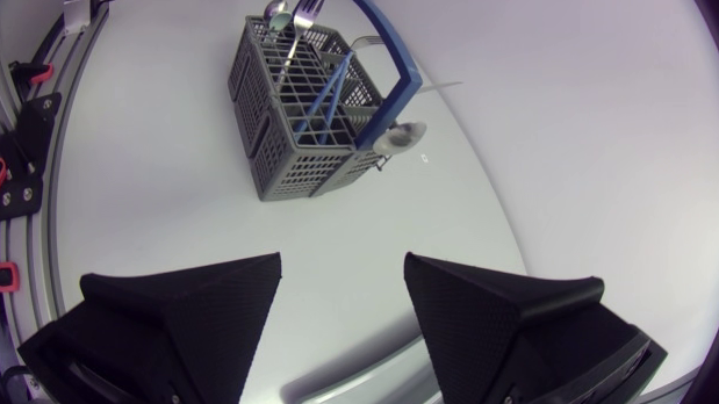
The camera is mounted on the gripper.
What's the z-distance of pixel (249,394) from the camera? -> Approx. 19.9 centimeters
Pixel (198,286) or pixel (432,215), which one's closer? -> Pixel (198,286)
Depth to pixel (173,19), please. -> Approx. 31.7 centimeters
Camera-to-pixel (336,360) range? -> Approx. 26.6 centimeters
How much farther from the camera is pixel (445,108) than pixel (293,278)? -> Approx. 43.1 centimeters
